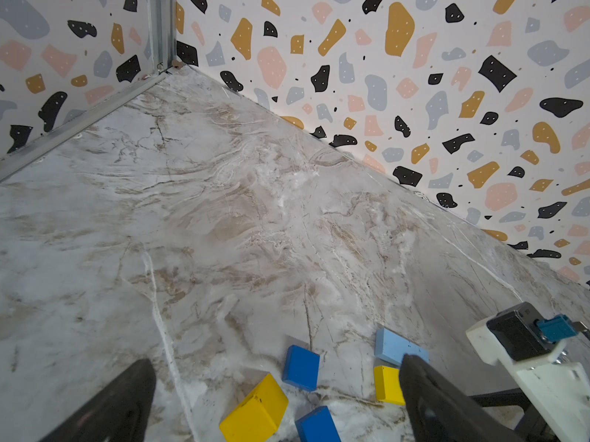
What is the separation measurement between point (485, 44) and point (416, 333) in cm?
39.6

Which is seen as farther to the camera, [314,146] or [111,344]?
[314,146]

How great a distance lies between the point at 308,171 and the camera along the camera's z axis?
427mm

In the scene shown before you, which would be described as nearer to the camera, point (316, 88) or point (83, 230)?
point (83, 230)

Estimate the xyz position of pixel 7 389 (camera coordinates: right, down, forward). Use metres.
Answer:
(-0.205, 0.112, 0.159)

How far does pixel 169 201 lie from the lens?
29.3 cm

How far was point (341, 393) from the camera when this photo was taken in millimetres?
249

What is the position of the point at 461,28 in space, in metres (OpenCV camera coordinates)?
(0.234, -0.255, 0.384)

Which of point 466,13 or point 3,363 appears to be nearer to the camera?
point 3,363

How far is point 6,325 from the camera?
0.583 ft

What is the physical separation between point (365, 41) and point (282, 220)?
0.303m

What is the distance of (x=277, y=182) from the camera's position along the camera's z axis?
384mm

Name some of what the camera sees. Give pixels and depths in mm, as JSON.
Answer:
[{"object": "white bracket", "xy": [542, 378], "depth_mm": 192}, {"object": "teal plug", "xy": [555, 328], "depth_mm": 200}]

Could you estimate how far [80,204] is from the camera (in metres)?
0.250

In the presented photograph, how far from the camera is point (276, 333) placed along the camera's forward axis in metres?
0.256

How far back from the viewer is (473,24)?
37.9 centimetres

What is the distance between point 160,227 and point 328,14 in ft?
1.274

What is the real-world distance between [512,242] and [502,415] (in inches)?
15.68
